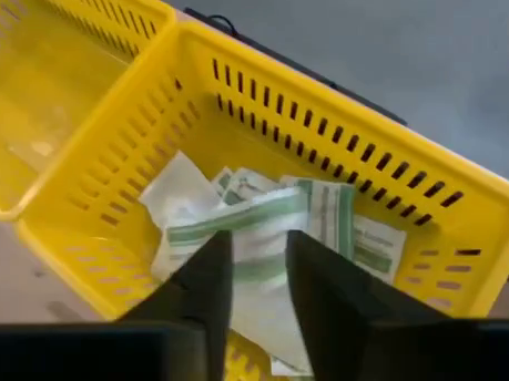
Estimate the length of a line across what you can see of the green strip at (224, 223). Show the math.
Physical size ≈ 6.8 cm
Endpoints: (169, 239), (306, 201)
Size in pixels = sqrt((306 - 169)^2 + (239 - 201)^2) = 142 px
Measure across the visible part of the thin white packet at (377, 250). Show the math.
Physical size ≈ 2.1 cm
Endpoints: (355, 243), (400, 258)
Size in pixels = sqrt((400 - 355)^2 + (258 - 243)^2) = 47 px
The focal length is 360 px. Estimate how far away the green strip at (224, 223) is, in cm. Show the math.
Depth = focal length * physical size / size in pixels = 360 * 6.8 / 142 = 17.2 cm
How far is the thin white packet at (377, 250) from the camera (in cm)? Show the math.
Depth = focal length * physical size / size in pixels = 360 * 2.1 / 47 = 16.1 cm
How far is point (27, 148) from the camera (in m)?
0.21
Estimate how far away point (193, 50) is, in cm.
16.0
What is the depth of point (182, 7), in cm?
23.9
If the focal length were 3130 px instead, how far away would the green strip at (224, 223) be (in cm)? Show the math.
Depth = focal length * physical size / size in pixels = 3130 * 6.8 / 142 = 149.9 cm
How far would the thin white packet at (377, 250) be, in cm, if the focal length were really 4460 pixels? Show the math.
Depth = focal length * physical size / size in pixels = 4460 * 2.1 / 47 = 199.3 cm
